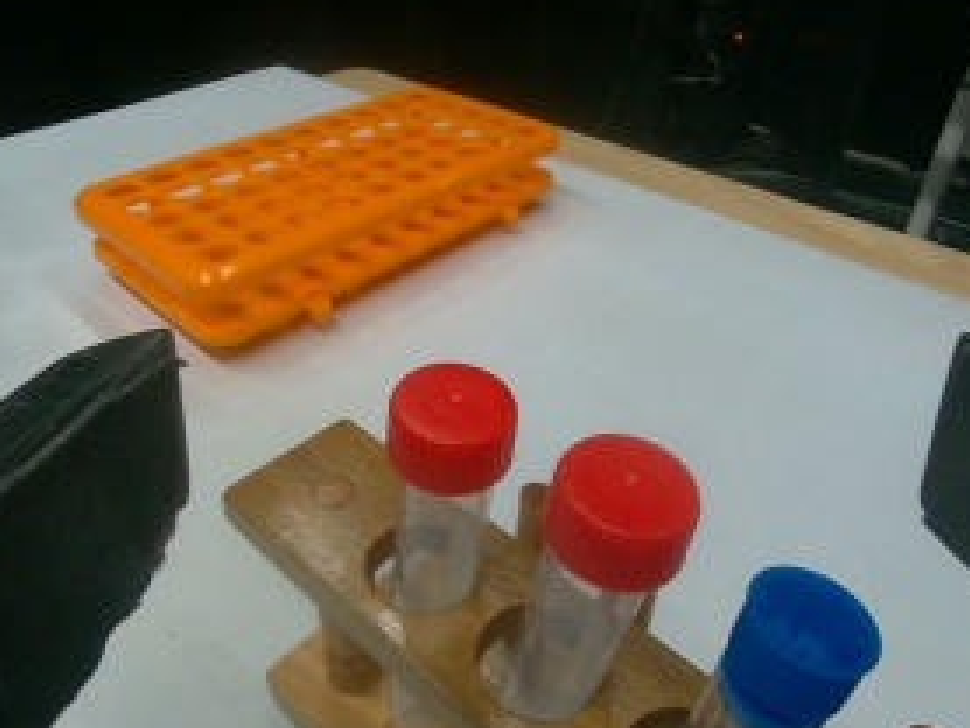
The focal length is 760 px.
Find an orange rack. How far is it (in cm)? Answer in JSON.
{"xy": [257, 225], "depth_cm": 35.0}
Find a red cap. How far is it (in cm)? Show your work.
Position in the image: (453, 407)
Edge pixels: (453, 365), (453, 495)
Span in pixels = 495 − 365 = 130 px
Actual span ≈ 2.1 cm
Distance from the camera = focal length × actual span ÷ span in pixels = 760 × 2.1 ÷ 130 = 12.3 cm
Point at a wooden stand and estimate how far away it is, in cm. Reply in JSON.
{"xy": [313, 505], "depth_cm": 16.2}
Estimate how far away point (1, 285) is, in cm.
39.2
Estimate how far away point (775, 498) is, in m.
0.28
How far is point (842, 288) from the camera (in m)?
0.40
